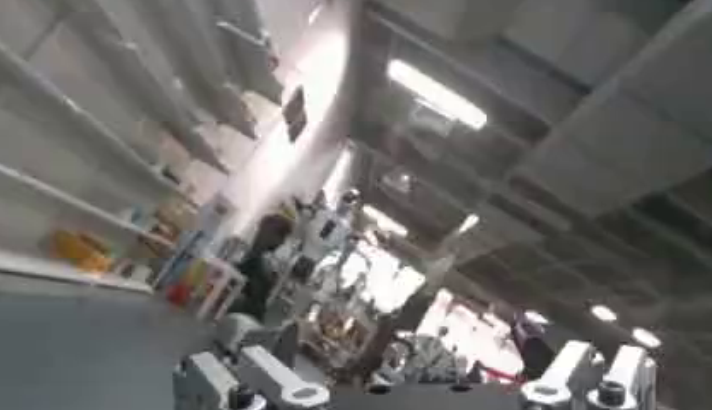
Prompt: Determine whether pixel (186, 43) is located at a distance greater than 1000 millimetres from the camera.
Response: Yes.

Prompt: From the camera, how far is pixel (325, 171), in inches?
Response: 336.4 inches or so.

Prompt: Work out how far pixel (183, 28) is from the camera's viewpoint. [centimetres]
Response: It's about 276.8 centimetres away.

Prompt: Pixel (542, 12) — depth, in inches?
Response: I'd say 187.4 inches.

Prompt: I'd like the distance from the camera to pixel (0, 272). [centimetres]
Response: I'd estimate 227.8 centimetres.

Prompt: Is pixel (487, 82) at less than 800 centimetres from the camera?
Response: Yes.

